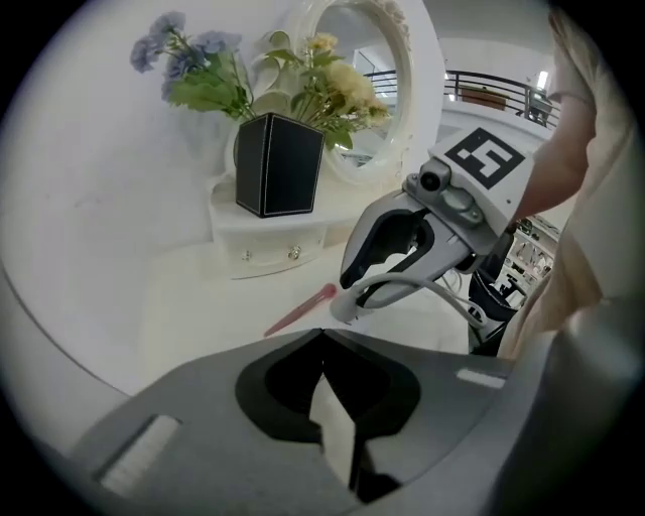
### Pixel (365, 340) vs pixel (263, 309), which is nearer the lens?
pixel (365, 340)

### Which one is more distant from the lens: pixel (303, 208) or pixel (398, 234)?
pixel (303, 208)

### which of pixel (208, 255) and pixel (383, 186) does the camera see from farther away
pixel (383, 186)

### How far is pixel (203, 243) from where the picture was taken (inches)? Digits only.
10.0

